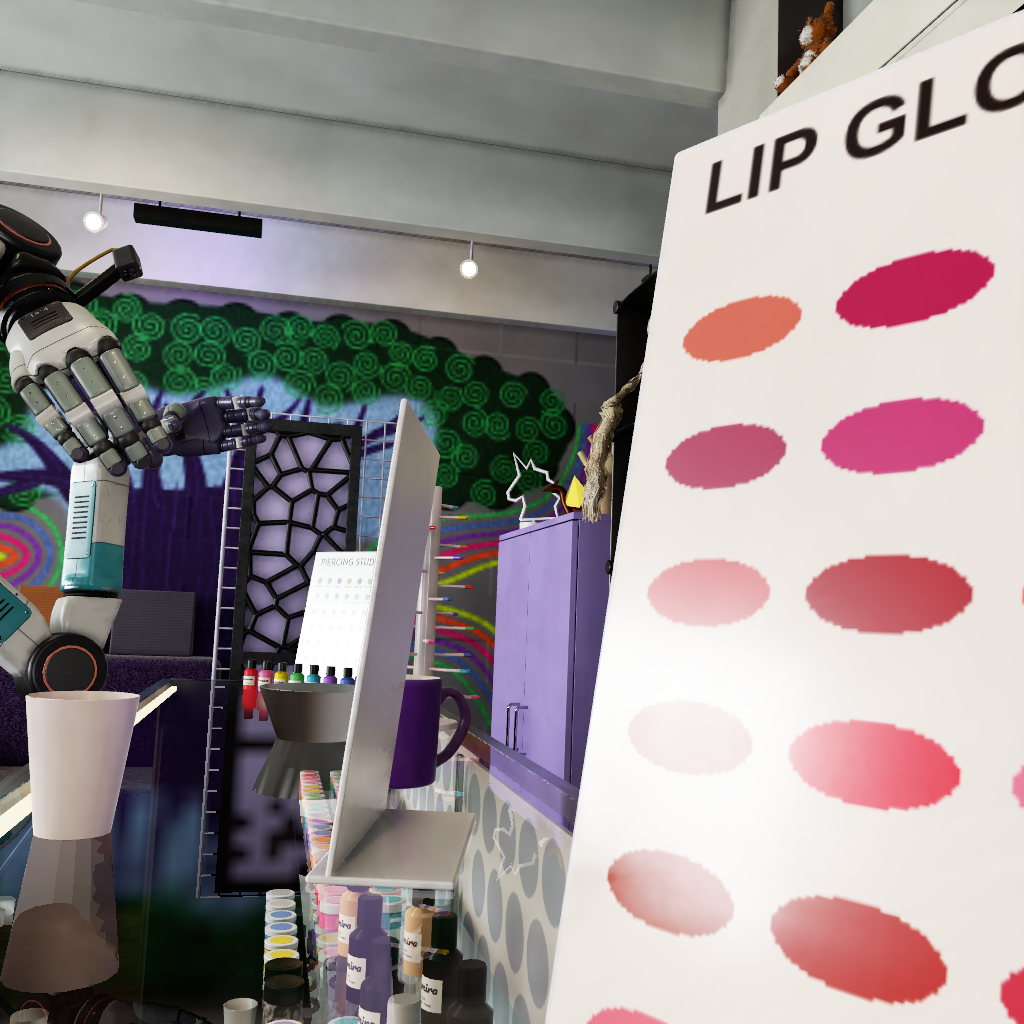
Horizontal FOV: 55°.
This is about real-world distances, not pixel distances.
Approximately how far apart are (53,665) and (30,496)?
11.497ft

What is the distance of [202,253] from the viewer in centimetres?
453.7

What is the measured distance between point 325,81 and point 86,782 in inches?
127.99

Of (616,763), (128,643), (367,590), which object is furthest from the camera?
(128,643)

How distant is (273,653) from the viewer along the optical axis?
11.902 feet

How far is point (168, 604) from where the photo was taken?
4.345 meters

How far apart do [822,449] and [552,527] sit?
101.24 inches

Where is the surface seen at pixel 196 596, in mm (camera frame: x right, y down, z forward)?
(-1443, 386, 4487)

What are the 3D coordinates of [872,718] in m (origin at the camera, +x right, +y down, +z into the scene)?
(0.086, 0.049, 0.233)

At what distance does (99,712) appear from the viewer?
640 millimetres

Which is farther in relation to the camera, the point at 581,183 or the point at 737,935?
the point at 581,183

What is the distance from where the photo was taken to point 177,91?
11.511 feet

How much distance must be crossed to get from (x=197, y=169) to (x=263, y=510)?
125.8 cm

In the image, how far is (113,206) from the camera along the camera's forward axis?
175.11 inches

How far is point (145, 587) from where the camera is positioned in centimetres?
444.0

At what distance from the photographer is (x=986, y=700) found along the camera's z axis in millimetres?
215

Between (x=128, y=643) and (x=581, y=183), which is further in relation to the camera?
(x=128, y=643)

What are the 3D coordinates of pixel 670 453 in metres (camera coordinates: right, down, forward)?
(0.049, -0.018, 0.305)

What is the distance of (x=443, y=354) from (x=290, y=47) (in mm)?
1858

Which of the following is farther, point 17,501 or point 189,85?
point 17,501

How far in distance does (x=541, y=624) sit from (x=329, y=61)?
2.002 metres

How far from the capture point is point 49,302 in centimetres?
74.8

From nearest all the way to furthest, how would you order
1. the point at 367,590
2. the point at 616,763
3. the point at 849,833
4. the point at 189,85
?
the point at 849,833 < the point at 616,763 < the point at 367,590 < the point at 189,85
